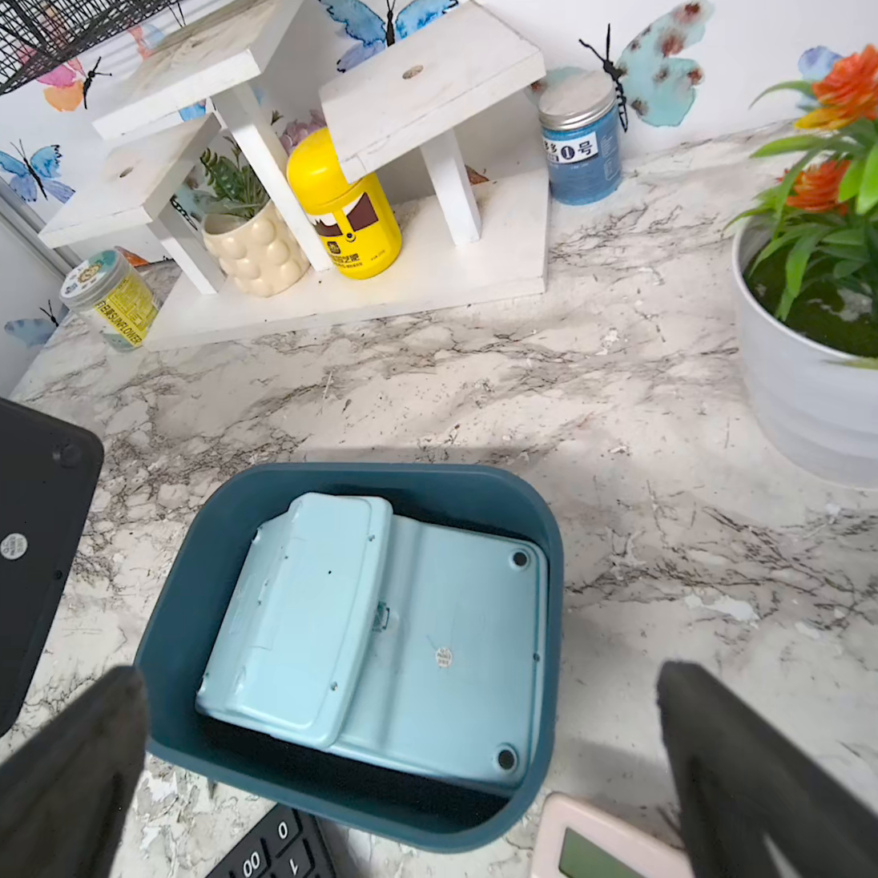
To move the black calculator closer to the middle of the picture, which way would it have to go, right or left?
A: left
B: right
B
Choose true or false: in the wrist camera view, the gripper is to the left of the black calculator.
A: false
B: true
A
